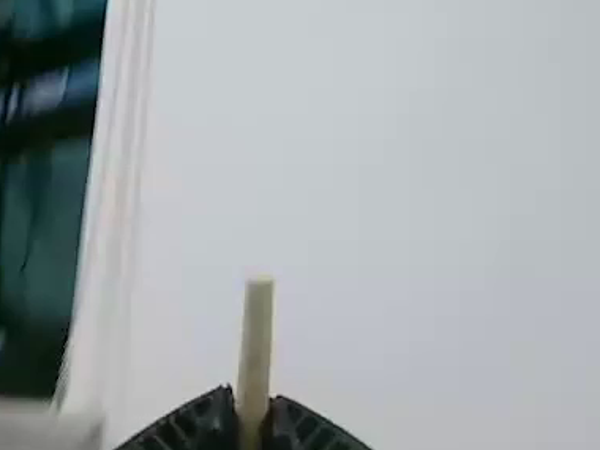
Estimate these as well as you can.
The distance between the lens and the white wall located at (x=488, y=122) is 54.2 cm.
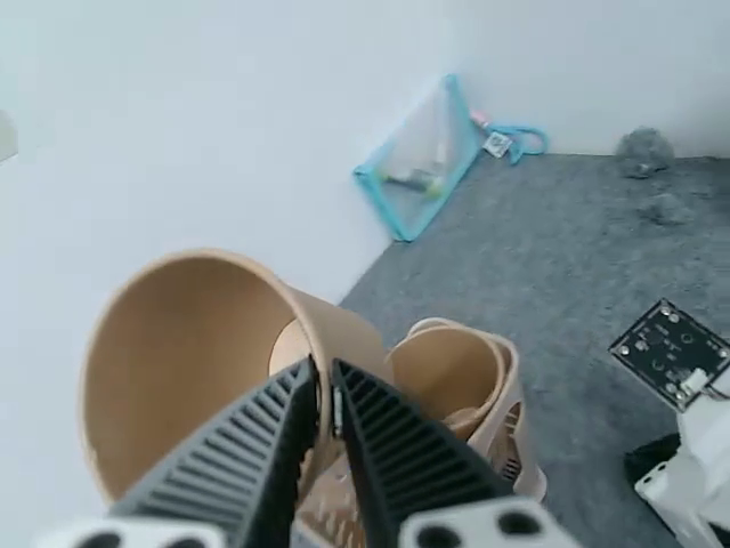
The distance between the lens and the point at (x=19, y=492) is 46.6 cm.
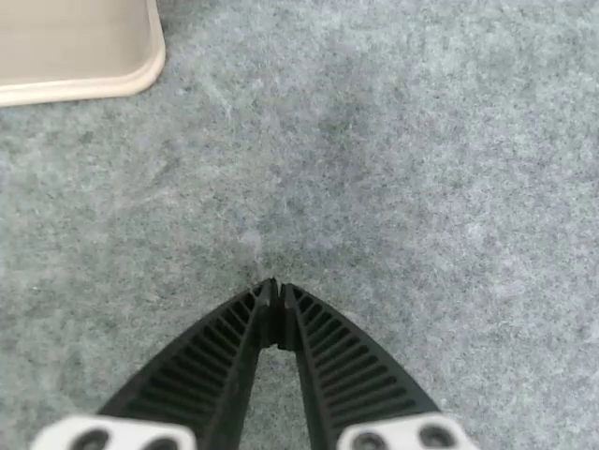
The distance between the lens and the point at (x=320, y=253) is 15.0 cm.
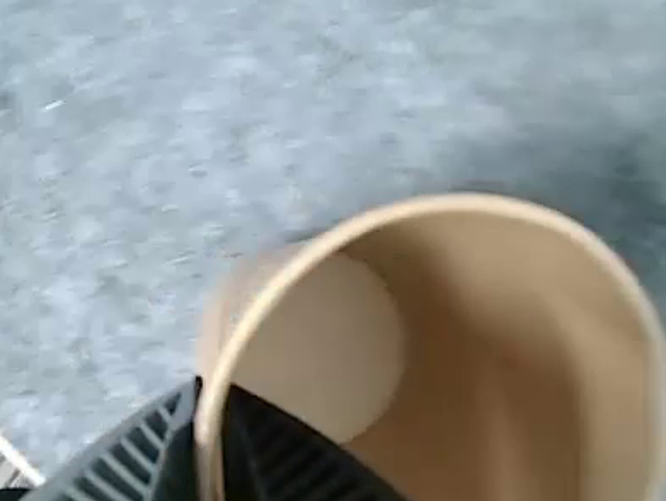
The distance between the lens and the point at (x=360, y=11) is 17.5 cm.
